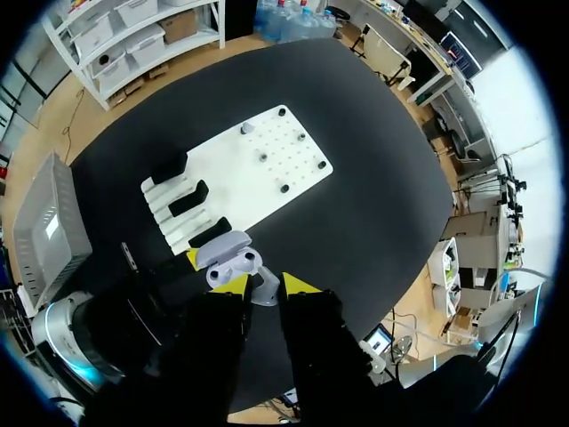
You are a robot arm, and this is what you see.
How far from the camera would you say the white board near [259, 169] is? 11.5 inches
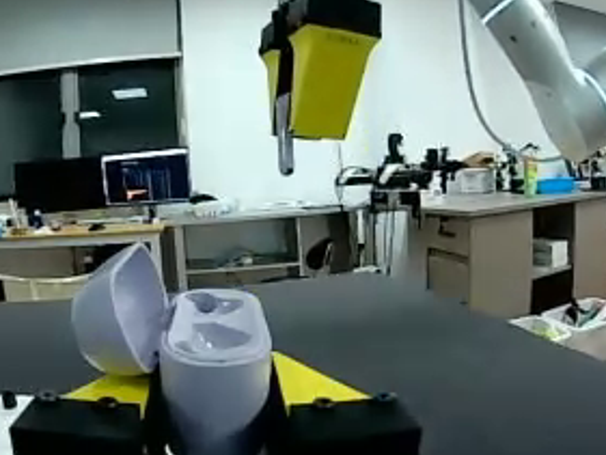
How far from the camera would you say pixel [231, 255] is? 104.0 inches
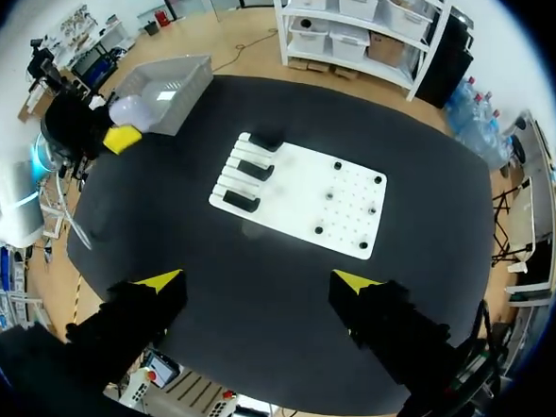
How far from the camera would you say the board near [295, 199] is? 13.1 inches
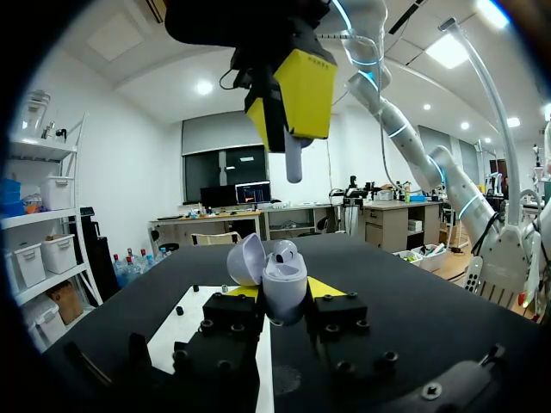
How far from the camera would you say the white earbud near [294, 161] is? 3.0 inches
